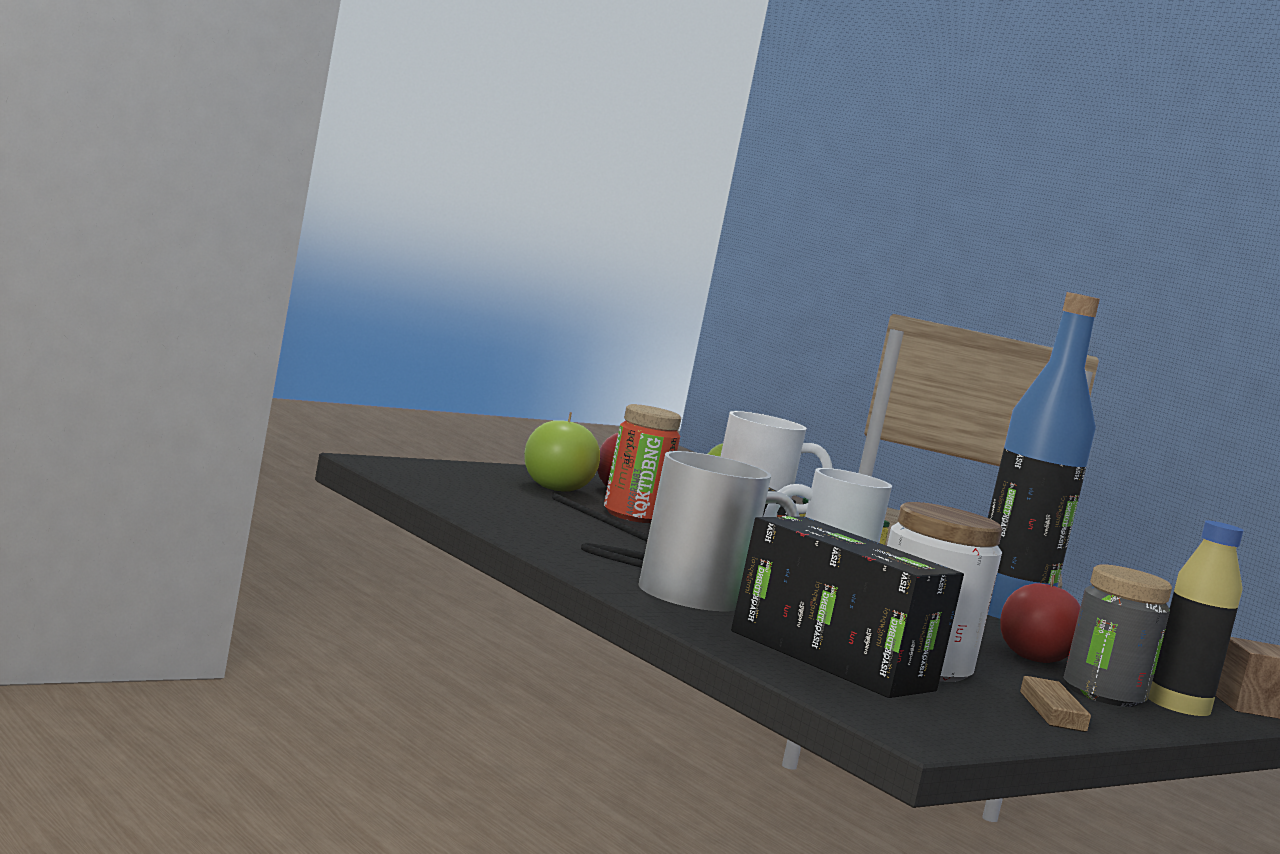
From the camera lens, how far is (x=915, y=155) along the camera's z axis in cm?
606.9

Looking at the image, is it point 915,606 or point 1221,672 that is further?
point 1221,672

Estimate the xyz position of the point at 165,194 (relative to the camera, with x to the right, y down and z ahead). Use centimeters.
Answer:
(-77.7, -38.1, 296.5)

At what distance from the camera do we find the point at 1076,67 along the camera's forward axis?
550.5cm

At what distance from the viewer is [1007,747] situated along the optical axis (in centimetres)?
124.4

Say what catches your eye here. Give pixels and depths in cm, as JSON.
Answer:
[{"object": "bottle", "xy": [1200, 624], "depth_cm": 142.9}, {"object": "box", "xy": [847, 605], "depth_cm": 133.3}]

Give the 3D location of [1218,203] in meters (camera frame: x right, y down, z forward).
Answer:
(1.606, -0.620, 5.028)

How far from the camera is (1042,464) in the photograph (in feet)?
5.346

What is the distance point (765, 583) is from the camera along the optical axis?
138.6 cm

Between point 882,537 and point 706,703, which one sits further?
point 706,703

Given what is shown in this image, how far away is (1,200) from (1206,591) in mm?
2047

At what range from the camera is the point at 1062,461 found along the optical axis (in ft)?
5.343

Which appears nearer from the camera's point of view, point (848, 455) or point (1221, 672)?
point (1221, 672)

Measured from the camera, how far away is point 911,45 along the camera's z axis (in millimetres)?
6131

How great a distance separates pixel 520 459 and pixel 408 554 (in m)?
1.627

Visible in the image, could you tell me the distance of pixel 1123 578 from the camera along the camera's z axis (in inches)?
55.48

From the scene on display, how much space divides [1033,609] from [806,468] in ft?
16.150

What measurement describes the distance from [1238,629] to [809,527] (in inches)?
149.22
